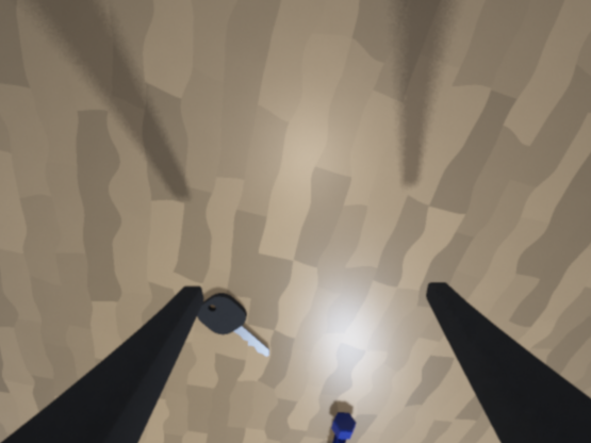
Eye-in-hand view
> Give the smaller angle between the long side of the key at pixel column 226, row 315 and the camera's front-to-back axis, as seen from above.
40 degrees
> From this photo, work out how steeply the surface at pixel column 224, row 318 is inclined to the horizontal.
0 degrees
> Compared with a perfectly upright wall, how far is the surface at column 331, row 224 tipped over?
90 degrees
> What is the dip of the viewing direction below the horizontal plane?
67 degrees
